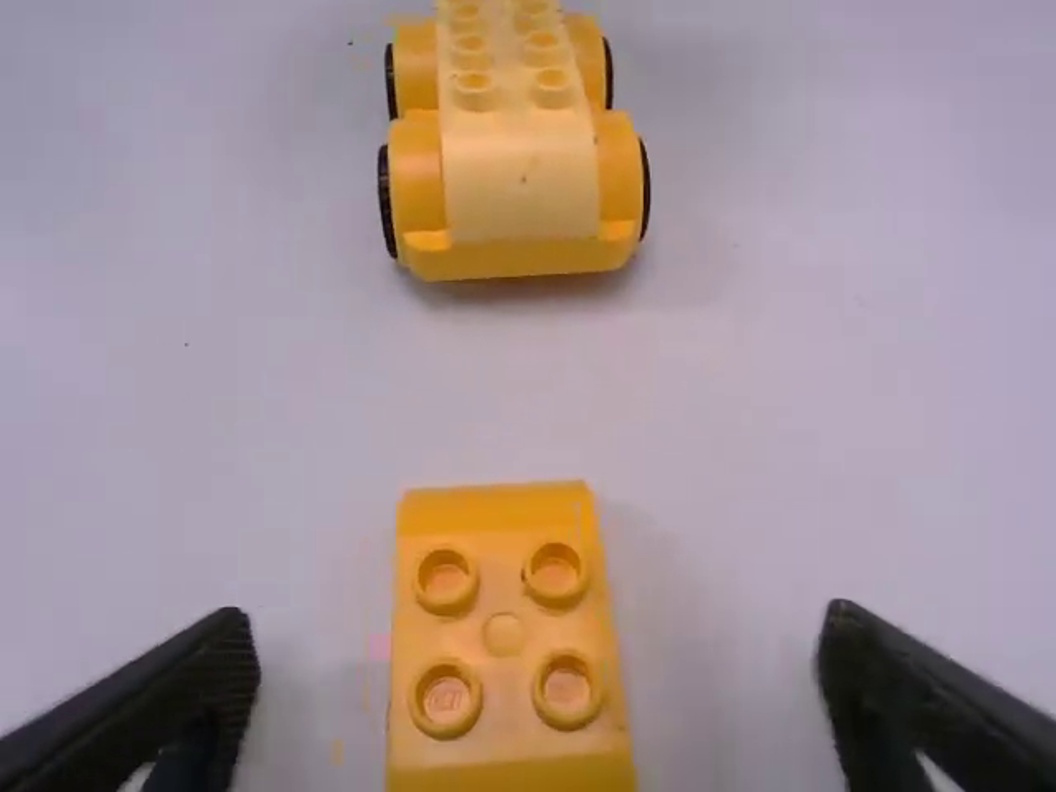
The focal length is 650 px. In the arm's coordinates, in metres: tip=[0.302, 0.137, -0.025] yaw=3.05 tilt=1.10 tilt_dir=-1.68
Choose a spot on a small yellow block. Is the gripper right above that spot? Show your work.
Small yellow block: at (504, 662)
Spot straight below the gripper: (534, 640)
Error right in the picture ≈ -0.004 m
Error up in the picture ≈ -0.005 m
Picture right, in the arm's axes = (cos(yaw), sin(yaw)) = (cos(3.05), sin(3.05)) = (-0.996, 0.091)
Picture up, in the arm's axes = (-sin(yaw), cos(yaw)) = (-0.091, -0.996)
Move = error right × picture right + error up × picture up = -0.004 × (-0.996, 0.091) + (-0.005) × (-0.091, -0.996) = (0.004, 0.005) m
Target = tip + move = (0.302, 0.137) + (0.004, 0.005) = (0.306, 0.142) m
Length of the move = √(0.004² + 0.005²) = 0.006 m
Lined up (within 0.02 m)? 0.006 < 0.02, so yes
